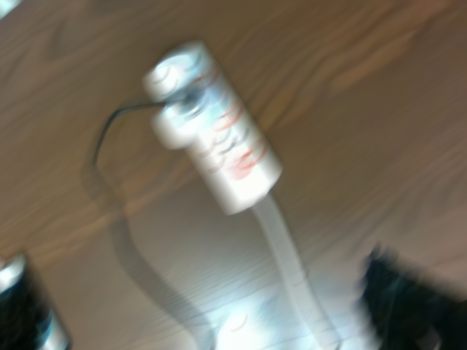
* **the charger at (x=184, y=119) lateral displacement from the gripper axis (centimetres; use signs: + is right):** -0.7
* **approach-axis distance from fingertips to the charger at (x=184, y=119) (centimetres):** 28.6
